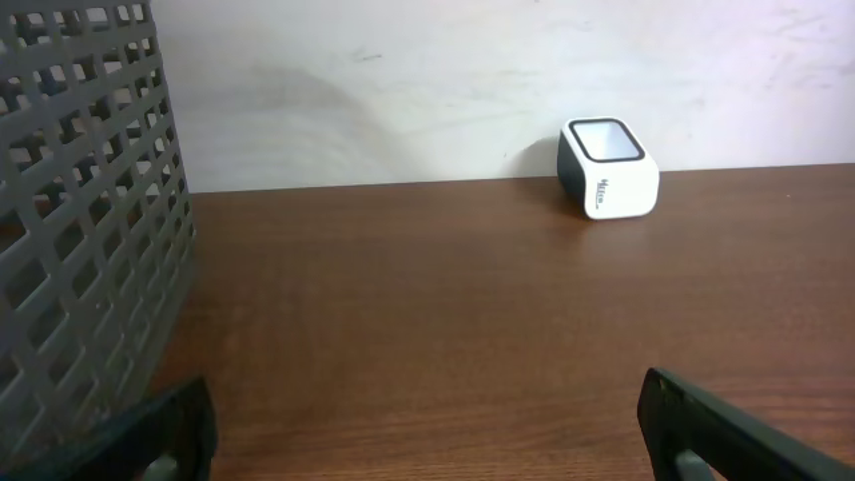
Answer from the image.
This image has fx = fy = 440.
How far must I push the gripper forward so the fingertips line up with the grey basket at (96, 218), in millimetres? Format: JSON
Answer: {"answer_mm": 149}
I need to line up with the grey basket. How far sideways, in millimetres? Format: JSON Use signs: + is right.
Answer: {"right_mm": -185}
